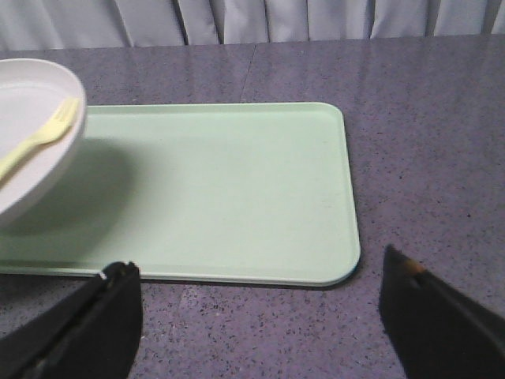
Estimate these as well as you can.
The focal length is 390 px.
1. Which way should the gripper drift, right or left, to bump into the fork at 58,124?
left
2. If you stood beside the camera facing the same way as the lens, which side is the plate at 34,84 on, right or left?
left
3. Which half, bottom or top, does the plate at 34,84 occupy after the frame is given a three-quarter turn anticlockwise?
top
4. If the gripper swept sideways toward the fork at 58,124, which of its sides, left or right, would the gripper reach first, as seen from the camera?
right
